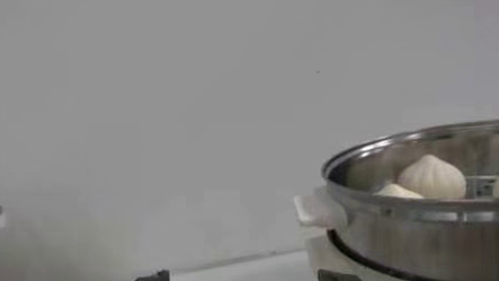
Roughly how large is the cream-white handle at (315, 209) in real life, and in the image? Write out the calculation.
Actual span ≈ 4.1 cm
Edges: (297, 214), (338, 205)
Span in the image = √((338 − 297)² + (214 − 205)²) = 42 px
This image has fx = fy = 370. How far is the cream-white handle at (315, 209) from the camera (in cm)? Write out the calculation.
Depth = focal length × actual span ÷ span in the image = 370 × 4.1 ÷ 42 = 36.1 cm
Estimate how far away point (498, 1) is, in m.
0.613
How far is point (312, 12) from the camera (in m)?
0.628
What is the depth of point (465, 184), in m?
0.450
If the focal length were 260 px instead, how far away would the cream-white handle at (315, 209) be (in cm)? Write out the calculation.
Depth = focal length × actual span ÷ span in the image = 260 × 4.1 ÷ 42 = 25.4 cm
